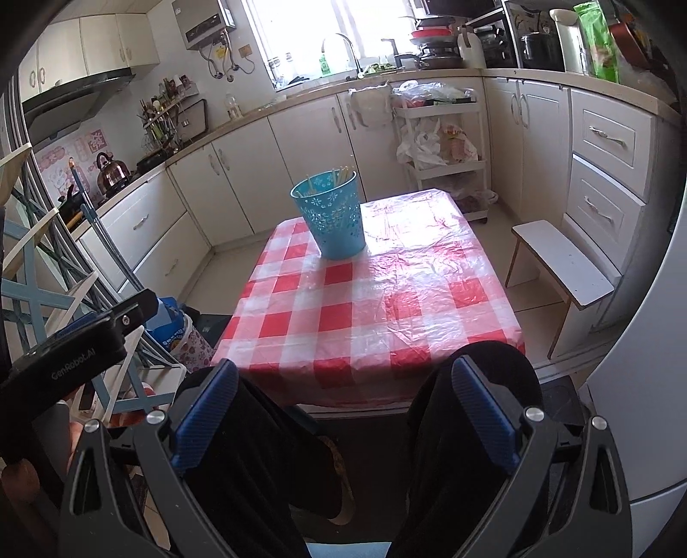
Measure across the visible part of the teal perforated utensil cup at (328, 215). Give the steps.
Physical size ~ 11.0 cm
Edge pixels: (304, 219), (360, 212)
Size in the image = sqrt((360 - 304)**2 + (219 - 212)**2) = 56 px
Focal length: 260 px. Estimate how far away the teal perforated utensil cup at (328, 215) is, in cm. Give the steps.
Distance from the camera = focal length * physical size / size in the image = 260 * 11.0 / 56 = 51.1 cm
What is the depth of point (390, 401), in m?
0.400
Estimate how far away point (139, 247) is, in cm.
108.3
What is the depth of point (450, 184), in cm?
114.9
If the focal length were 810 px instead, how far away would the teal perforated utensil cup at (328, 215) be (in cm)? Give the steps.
Distance from the camera = focal length * physical size / size in the image = 810 * 11.0 / 56 = 159.1 cm
